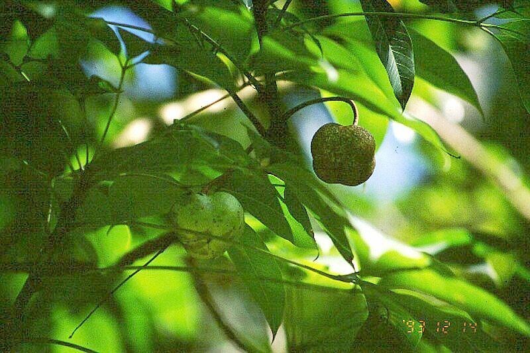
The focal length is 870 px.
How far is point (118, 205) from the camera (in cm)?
52.5
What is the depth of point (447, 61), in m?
0.62
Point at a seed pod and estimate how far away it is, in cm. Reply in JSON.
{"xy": [209, 223], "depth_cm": 50.2}
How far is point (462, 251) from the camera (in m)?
0.75
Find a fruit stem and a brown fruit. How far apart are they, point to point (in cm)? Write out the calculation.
Fruit stem: at (322, 100), depth ~ 55.4 cm
Brown fruit: at (343, 154), depth ~ 56.2 cm
Offset across the image ~ 3.7 cm
Depth offset = 56.2 - 55.4 = 0.8 cm
Straight-line distance = sqrt(offset across the image**2 + depth offset**2) = sqrt(3.7**2 + 0.8**2) = 3.8 cm
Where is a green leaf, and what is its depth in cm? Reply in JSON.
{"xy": [168, 154], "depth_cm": 52.3}
